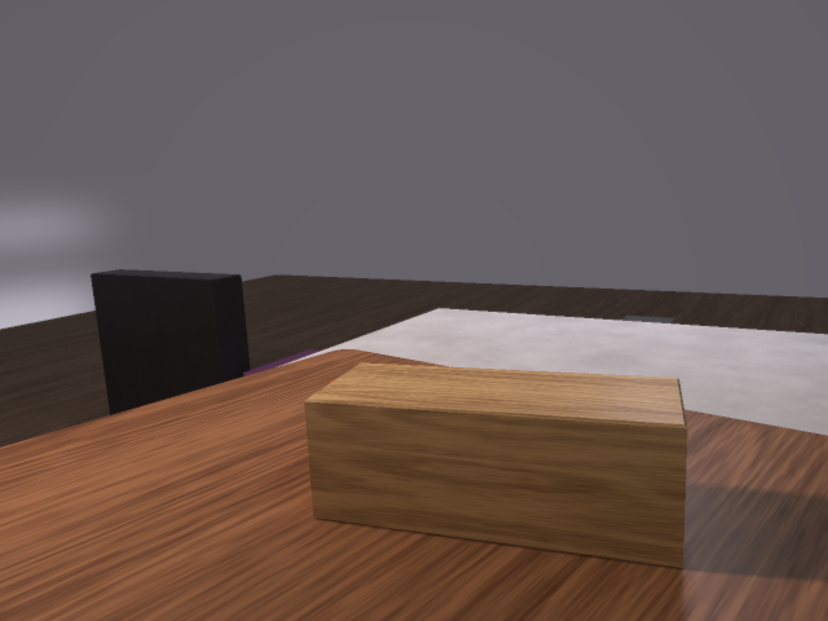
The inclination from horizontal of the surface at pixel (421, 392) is 0°.
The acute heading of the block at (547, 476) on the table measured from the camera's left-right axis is 19°.
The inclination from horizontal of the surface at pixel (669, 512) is 90°.
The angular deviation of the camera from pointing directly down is 79°.
